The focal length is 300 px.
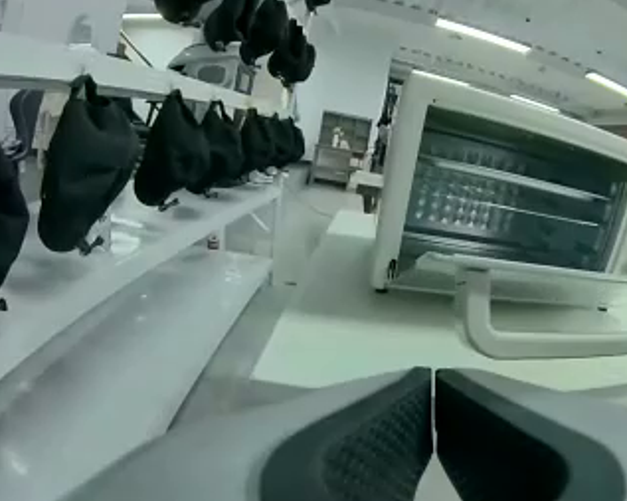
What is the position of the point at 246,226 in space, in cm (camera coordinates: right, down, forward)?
(-43.0, -14.7, 200.8)

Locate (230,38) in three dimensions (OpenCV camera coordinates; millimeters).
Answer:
(-266, -560, 749)

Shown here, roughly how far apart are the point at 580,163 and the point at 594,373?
0.273 metres

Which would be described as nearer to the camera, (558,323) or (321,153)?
(558,323)

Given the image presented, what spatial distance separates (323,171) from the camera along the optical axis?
4824 mm

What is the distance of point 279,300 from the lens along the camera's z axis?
71.02 inches

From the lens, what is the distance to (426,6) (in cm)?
300.1

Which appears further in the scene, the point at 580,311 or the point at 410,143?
the point at 580,311

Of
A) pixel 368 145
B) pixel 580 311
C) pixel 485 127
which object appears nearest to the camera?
pixel 485 127

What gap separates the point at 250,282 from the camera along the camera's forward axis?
5.203ft

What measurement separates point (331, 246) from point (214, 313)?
927mm

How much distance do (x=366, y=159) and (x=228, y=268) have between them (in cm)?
350.2

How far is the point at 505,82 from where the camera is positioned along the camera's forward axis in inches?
140.88

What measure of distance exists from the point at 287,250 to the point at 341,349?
2.240 m

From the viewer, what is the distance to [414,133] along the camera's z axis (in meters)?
0.293

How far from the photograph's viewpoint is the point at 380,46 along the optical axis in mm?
3871

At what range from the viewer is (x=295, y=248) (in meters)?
2.545
